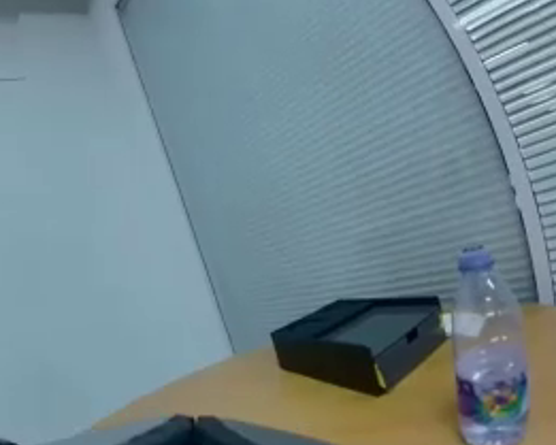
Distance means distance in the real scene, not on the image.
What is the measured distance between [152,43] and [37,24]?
2.620 ft

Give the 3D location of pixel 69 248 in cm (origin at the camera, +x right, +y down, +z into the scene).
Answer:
(-83.5, 9.2, 110.8)

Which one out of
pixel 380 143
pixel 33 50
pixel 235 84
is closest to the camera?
pixel 380 143

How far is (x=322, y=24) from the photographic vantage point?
80.7 centimetres

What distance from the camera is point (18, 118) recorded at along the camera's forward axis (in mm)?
1115

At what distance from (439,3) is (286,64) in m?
0.432

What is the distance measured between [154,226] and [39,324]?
0.663m

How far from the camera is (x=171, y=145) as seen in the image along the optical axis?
1312 millimetres

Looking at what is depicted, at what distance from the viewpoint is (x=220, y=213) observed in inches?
47.26

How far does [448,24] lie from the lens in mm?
620

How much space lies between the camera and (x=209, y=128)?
45.16 inches

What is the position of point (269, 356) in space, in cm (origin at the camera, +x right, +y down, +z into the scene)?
(-1.1, 31.6, 72.4)

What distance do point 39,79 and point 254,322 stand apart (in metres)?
1.531

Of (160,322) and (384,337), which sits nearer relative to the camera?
(384,337)

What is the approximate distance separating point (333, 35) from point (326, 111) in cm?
19.9

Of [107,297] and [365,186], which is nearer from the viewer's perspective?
[365,186]

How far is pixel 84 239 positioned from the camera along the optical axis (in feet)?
3.812

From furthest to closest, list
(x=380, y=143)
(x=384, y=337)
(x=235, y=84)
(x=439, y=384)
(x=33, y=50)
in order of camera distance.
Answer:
(x=33, y=50) > (x=235, y=84) > (x=380, y=143) > (x=384, y=337) > (x=439, y=384)

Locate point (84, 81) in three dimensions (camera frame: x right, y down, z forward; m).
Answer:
(-0.955, -0.760, 1.399)

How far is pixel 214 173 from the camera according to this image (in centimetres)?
117.8

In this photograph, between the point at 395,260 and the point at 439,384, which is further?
the point at 395,260

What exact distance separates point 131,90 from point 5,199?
778 millimetres

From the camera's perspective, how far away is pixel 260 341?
118.2 centimetres
